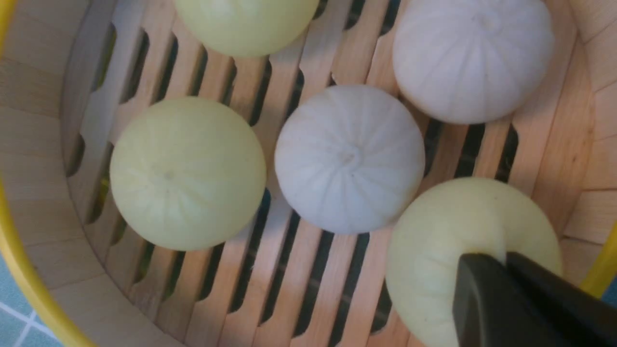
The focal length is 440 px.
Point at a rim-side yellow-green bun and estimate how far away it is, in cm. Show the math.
Location: (187, 170)
Edges: (111, 186), (264, 162)
Apparent span = sqrt((264 - 111)^2 + (186 - 162)^2) = 155 px
Actual span: about 5.2 cm
Depth = focal length * actual span / apparent span = 440 * 5.2 / 155 = 14.8 cm
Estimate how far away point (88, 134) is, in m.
0.187
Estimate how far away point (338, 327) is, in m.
0.171
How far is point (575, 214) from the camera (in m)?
0.154
